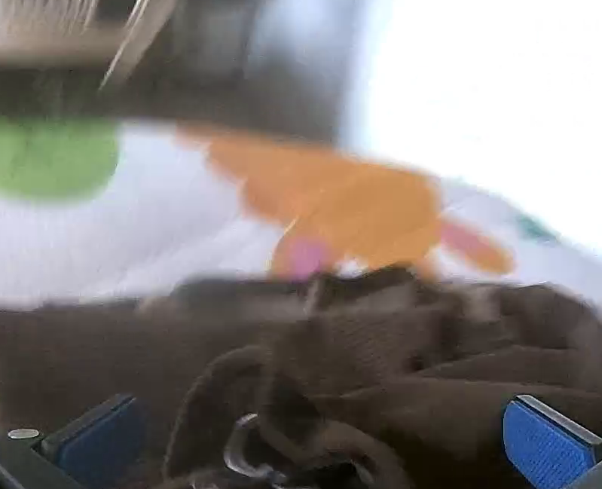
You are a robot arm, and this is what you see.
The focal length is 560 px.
camera distance the spot at <600, 29> minus the spot at <187, 352>: 43 cm
Distance (the spot at <187, 352>, the spot at <452, 22>): 89 cm
nearer item, the spot at <203, 252> vs the spot at <322, 55>: the spot at <203, 252>
